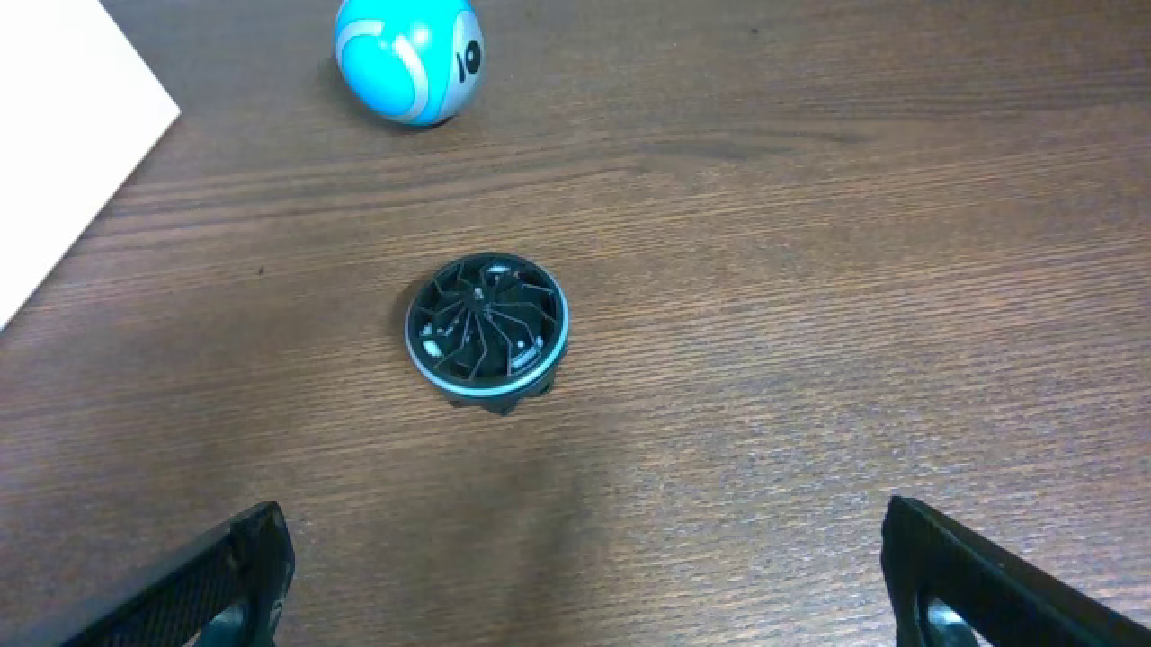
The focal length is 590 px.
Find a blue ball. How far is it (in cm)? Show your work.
Pixel: (409, 42)
Edge pixels: (337, 62), (482, 62)
Size in pixels = 482 - 337 = 145 px
Real size ~ 5.8 cm
Distance from the camera = focal length * real size / size in pixels = 590 * 5.8 / 145 = 23.6 cm
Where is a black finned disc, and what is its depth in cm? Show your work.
Pixel: (486, 335)
Edge pixels: (408, 312), (564, 345)
Size in pixels = sqrt((564 - 408)**2 + (345 - 312)**2) = 159 px
Real size ~ 5.3 cm
Distance from the camera = focal length * real size / size in pixels = 590 * 5.3 / 159 = 19.7 cm
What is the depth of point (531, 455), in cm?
18.8
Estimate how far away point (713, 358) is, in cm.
20.4
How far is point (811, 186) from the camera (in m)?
0.24
